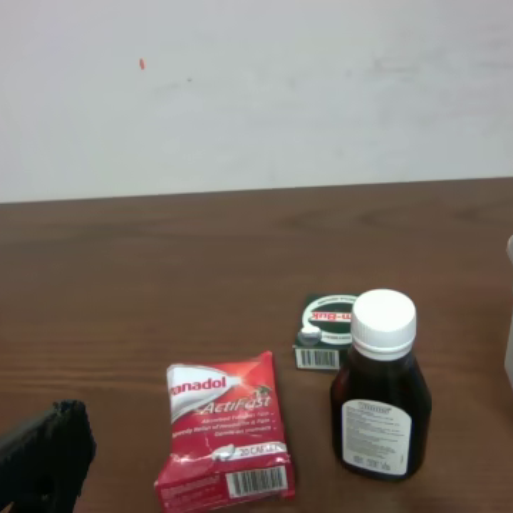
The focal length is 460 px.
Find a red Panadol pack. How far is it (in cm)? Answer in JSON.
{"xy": [227, 469], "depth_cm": 23.6}
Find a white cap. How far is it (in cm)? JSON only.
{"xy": [382, 308], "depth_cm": 21.4}
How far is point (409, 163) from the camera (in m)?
0.599
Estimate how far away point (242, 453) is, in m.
0.239
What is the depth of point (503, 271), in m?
0.426
